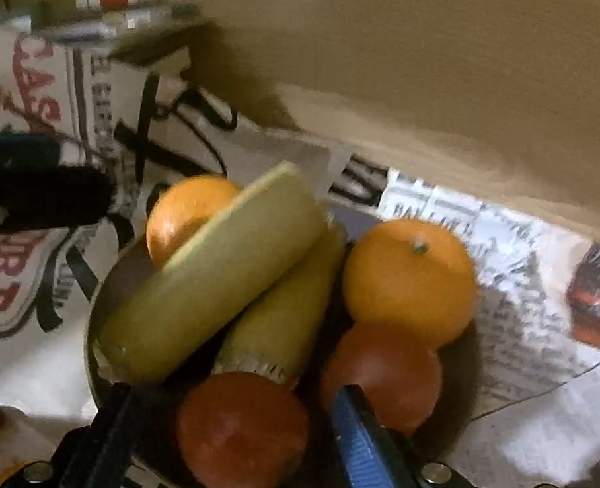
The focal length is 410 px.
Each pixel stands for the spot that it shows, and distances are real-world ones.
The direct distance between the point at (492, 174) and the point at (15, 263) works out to 0.336 m.
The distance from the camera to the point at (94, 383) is 0.147 m.
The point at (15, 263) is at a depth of 0.221 m.
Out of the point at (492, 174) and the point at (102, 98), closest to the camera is the point at (102, 98).
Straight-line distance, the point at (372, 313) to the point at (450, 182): 0.161 m.
